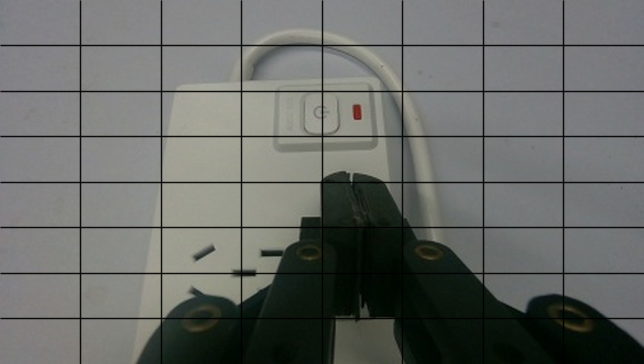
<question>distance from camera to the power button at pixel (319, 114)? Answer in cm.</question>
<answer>12.7 cm</answer>
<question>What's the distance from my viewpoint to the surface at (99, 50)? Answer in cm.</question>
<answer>17.6 cm</answer>
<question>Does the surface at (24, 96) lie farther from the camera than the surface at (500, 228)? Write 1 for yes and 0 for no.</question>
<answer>1</answer>
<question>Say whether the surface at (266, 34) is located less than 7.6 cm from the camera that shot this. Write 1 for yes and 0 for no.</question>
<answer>0</answer>
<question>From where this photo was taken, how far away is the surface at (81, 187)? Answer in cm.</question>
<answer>14.8 cm</answer>
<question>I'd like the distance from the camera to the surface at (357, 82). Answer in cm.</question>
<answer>13.3 cm</answer>
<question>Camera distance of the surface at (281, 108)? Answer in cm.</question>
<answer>12.9 cm</answer>
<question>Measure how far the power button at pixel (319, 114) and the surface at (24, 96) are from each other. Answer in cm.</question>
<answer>15.6 cm</answer>
